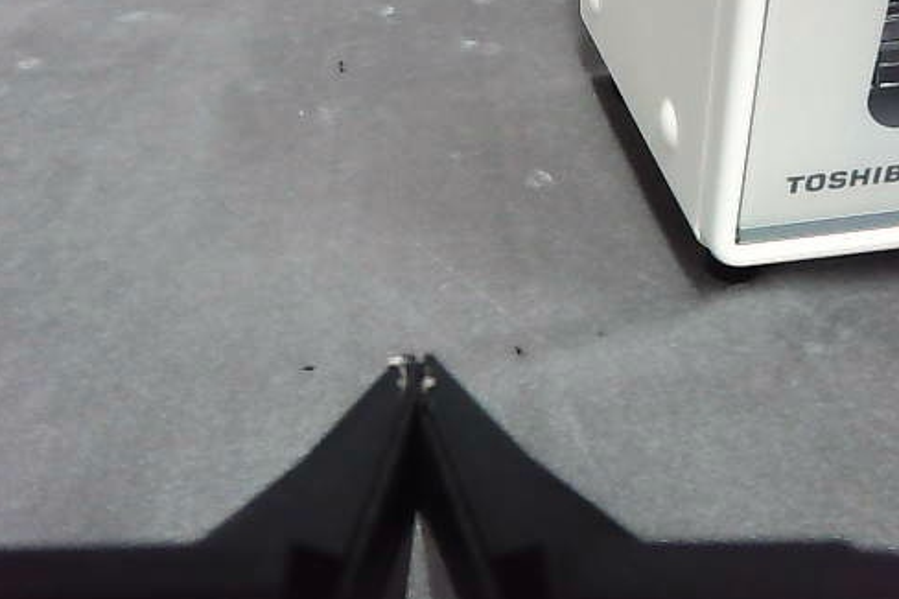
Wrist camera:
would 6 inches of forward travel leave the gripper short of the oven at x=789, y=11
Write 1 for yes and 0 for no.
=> 0
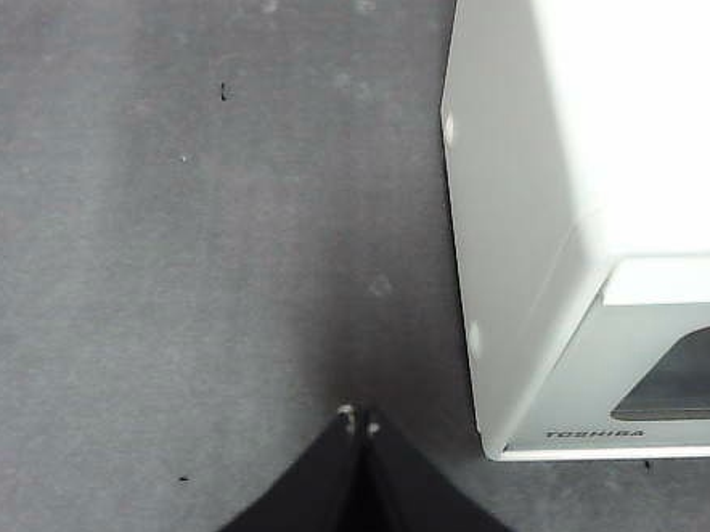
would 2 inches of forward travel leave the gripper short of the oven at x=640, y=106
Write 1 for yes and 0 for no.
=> 1
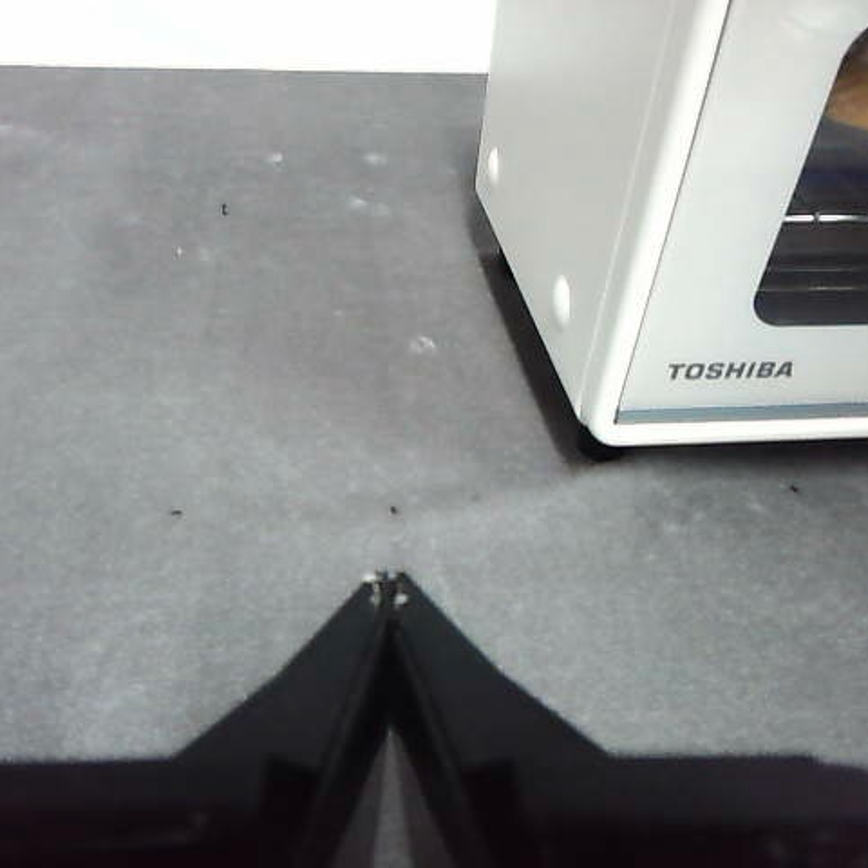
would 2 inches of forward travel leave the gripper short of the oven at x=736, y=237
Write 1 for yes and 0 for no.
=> 1
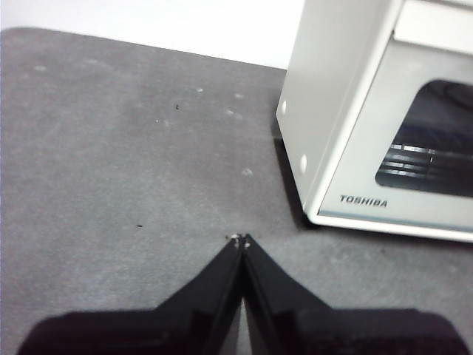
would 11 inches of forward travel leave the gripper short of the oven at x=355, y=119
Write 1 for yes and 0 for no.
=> 0
